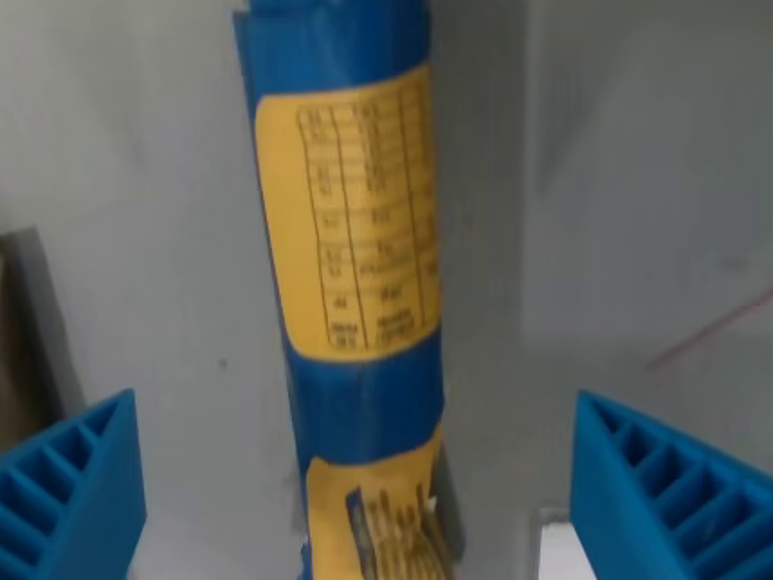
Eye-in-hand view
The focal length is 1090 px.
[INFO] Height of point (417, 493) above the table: 2.9cm
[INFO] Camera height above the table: 22.2cm
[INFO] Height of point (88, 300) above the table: 0.0cm
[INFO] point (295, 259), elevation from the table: 3.0cm
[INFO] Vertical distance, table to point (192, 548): 0.0cm
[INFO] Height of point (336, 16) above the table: 3.6cm
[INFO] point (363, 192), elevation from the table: 3.5cm
